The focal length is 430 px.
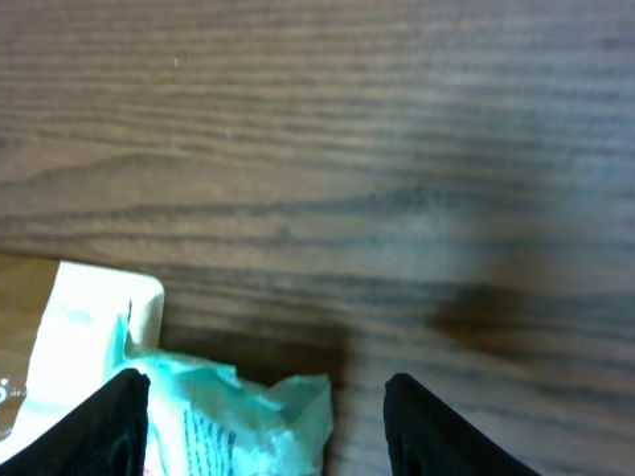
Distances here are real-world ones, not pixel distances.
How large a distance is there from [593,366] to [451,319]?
3.2 centimetres

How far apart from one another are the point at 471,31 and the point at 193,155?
90mm

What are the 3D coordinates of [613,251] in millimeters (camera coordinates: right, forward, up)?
(68, 105, -3)

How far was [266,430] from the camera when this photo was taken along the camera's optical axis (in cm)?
10.3

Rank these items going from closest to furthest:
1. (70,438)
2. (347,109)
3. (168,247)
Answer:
(70,438), (347,109), (168,247)

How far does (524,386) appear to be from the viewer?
0.368ft

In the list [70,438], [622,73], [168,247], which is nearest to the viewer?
[70,438]

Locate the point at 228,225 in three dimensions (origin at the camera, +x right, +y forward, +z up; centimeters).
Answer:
(-3.0, 13.9, 0.4)

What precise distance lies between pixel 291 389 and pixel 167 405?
33mm

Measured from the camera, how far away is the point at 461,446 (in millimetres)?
63

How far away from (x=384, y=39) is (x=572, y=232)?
6.9cm

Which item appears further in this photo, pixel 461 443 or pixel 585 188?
pixel 585 188

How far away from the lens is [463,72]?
0.374 ft

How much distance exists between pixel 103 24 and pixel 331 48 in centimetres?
9.3

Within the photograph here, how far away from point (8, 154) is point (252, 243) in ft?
0.419

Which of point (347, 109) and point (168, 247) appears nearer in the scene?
point (347, 109)

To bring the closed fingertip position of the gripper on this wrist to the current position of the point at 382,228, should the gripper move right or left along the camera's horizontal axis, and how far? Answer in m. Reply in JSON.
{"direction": "right", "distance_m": 0.027}

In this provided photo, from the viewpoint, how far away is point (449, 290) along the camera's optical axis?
117mm

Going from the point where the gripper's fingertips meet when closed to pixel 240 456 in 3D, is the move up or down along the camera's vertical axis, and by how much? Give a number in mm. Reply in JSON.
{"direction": "down", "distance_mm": 19}

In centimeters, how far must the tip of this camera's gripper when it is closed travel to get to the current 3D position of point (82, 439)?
4.4

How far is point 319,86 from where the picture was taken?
0.417 ft

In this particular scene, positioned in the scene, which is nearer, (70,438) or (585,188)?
(70,438)

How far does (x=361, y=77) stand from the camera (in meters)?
0.123

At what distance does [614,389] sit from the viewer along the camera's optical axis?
0.106 m

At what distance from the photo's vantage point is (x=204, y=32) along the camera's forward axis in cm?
14.0

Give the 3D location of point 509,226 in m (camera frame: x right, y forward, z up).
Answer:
(0.048, 0.112, 0.003)

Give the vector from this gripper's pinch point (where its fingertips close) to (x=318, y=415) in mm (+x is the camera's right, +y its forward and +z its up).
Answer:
(9, 20, -13)
